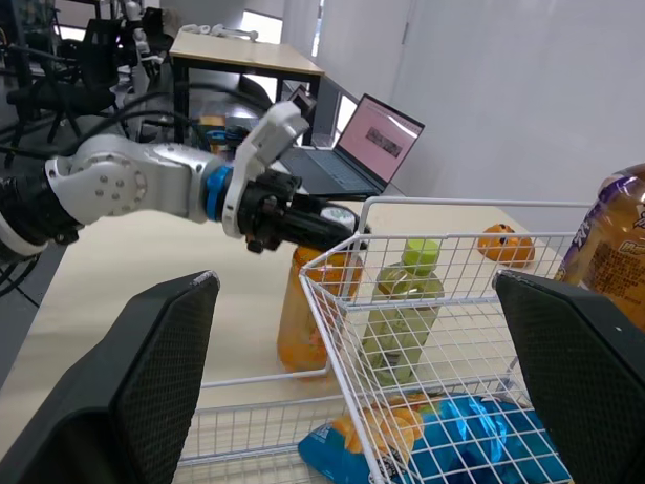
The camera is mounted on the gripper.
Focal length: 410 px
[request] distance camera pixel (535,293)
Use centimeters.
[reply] 8.5 cm from the camera.
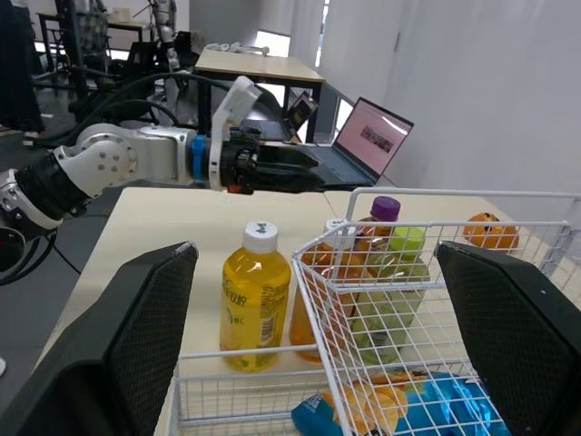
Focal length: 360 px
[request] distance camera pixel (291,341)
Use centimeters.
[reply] 38.5 cm from the camera.
